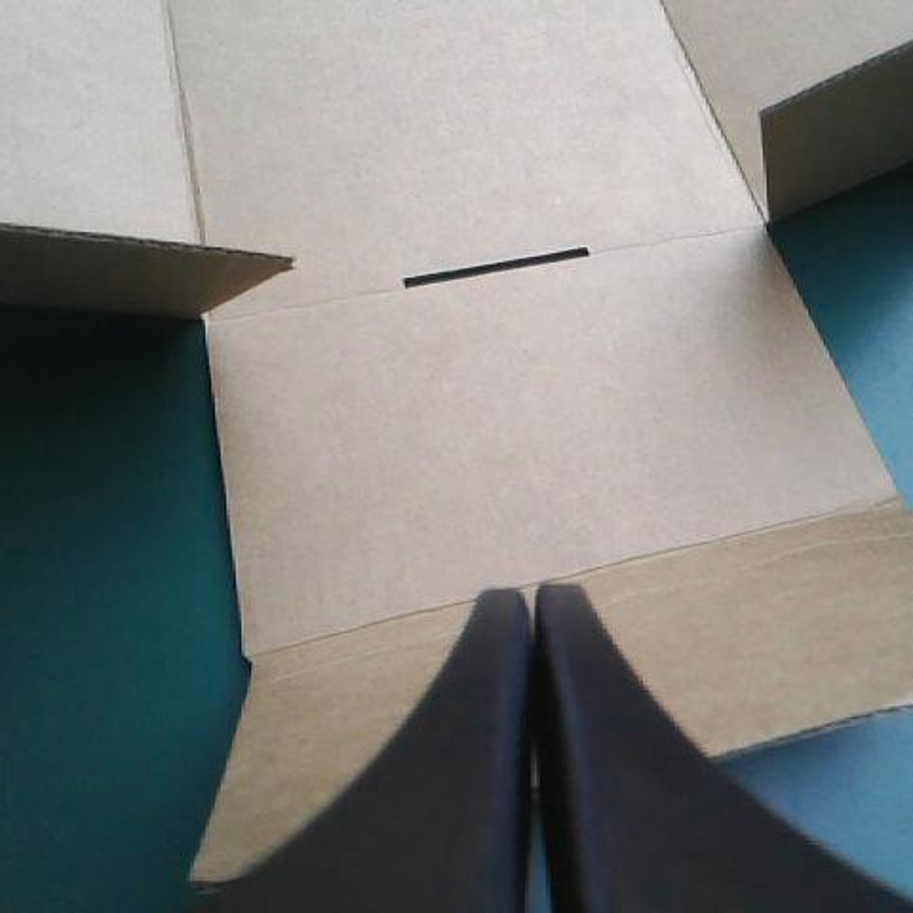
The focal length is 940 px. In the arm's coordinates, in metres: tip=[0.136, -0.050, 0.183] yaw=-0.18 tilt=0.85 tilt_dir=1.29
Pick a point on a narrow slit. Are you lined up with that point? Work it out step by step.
Narrow slit: at (575, 252)
Going straight down, the gripper lands at: (479, 775)
Error right in the image ≈ 0.031 m
Error up in the image ≈ 0.155 m
Image right, in the arm's axes = (cos(yaw), sin(yaw)) = (cos(-0.18), sin(-0.18)) = (0.984, -0.179)
Image up, in the arm's axes = (-sin(yaw), cos(yaw)) = (0.179, 0.984)
Move = error right × image right + error up × image up = 0.031 × (0.984, -0.179) + 0.155 × (0.179, 0.984) = (0.058, 0.147) m
New position = tip + move = (0.136, -0.050) + (0.058, 0.147) = (0.194, 0.097) m
Distance to move = √(0.058² + 0.147²) = 0.158 m
Lined up (within 0.02 m)? 0.158 ≥ 0.02, so no
